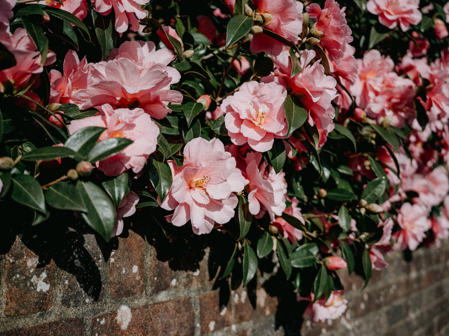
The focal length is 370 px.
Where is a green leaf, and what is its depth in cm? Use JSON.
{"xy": [50, 153], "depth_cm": 40.2}
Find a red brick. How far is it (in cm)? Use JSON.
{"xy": [147, 320], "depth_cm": 60.3}
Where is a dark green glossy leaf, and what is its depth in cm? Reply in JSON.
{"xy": [97, 208], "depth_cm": 40.6}
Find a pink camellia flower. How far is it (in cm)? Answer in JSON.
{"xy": [130, 89], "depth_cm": 44.9}
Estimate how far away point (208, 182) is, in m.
0.520
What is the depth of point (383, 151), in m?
0.842
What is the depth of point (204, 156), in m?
0.512
